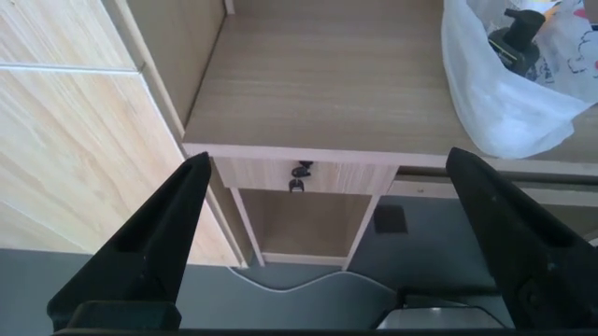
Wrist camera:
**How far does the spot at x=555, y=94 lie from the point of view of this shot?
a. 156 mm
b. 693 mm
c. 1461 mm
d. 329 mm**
d.

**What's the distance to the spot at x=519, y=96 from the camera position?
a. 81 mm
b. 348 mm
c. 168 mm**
b.

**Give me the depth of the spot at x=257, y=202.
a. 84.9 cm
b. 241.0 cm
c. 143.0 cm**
a.

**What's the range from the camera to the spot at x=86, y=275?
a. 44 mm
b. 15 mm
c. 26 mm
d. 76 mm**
d.

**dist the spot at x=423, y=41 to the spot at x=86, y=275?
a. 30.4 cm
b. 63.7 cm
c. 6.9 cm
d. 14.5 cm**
b.

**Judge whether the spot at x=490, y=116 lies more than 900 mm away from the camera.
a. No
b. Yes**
a.

